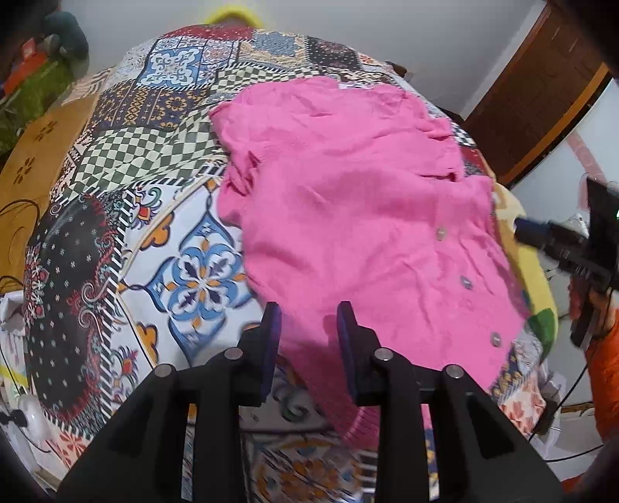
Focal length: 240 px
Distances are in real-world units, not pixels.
the point at (349, 432) ↔ the point at (290, 426) distance: 32 millimetres
depth order the point at (349, 432) vs the point at (391, 310) - farther: The point at (391, 310)
nearer item, the point at (347, 272) vs the point at (303, 402): The point at (303, 402)
farther item, the point at (290, 426) vs the point at (192, 358): The point at (192, 358)
Euclidean the point at (192, 358)–the point at (303, 402): 74 millimetres
camera range to the point at (388, 247): 166 millimetres
d(the point at (391, 310), the point at (347, 272)): 38 millimetres
